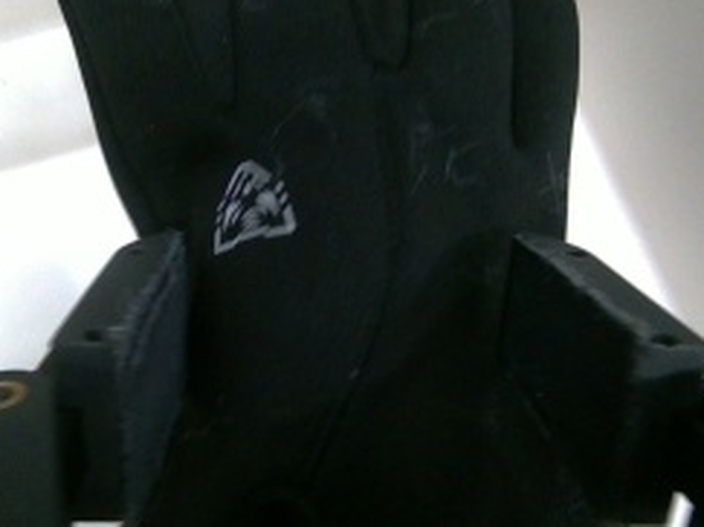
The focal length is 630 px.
What's the z-distance of the spot at (540,299) from the camera, in centimeters?
I'd say 9.6 centimeters.

Judging from the image, how far is the spot at (88,421) from the spot at (540,299), in centimeters?
6.4 centimeters

depth from camera for the spot at (444,134)
I need it in centimeters.
I'd estimate 11.0 centimeters.

